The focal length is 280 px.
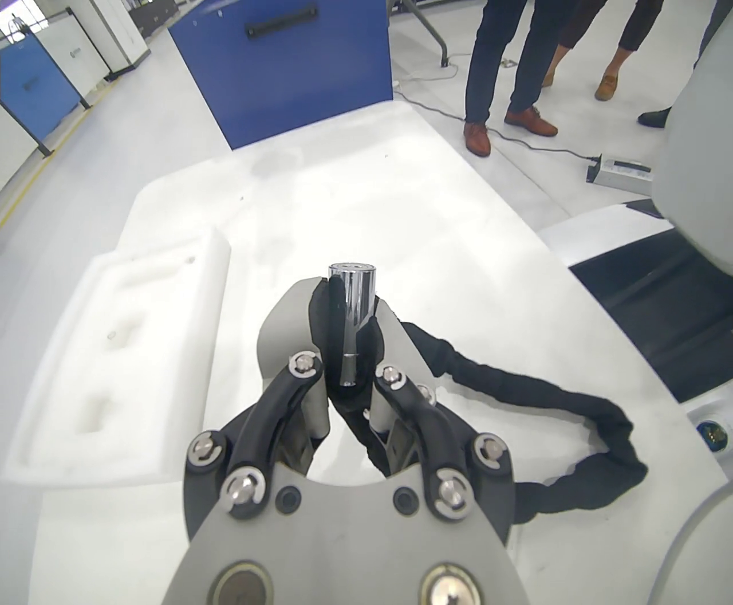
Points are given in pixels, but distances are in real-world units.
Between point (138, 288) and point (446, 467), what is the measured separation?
415 millimetres

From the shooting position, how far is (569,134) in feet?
4.450

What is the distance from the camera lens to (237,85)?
0.541 m

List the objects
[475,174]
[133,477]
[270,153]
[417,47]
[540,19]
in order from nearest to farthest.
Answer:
[133,477] < [475,174] < [270,153] < [540,19] < [417,47]

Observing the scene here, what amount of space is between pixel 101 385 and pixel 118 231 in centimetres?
186.4

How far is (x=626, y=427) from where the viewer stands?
175 millimetres

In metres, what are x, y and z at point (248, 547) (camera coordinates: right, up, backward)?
(-0.020, -0.047, -0.051)

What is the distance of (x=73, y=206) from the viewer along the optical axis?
6.429ft

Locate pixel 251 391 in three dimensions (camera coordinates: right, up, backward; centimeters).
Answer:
(-10.1, -8.4, -27.5)

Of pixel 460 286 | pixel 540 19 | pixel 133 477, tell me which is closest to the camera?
pixel 133 477

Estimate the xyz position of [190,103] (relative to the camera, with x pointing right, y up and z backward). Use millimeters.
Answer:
(-1591, 2024, -2591)

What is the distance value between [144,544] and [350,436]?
199mm

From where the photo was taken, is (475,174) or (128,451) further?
(475,174)

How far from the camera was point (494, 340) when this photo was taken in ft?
0.838

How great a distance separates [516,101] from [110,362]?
1.946 meters

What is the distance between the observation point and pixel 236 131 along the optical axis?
611mm

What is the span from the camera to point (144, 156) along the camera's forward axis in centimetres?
215.1

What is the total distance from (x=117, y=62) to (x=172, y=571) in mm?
7000

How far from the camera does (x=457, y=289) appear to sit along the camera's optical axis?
0.294 meters

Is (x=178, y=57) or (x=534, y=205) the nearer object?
(x=534, y=205)

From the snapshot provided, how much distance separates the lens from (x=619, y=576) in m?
0.150

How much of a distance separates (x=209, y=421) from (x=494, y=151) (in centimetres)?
171.0

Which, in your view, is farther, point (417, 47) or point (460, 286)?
point (417, 47)
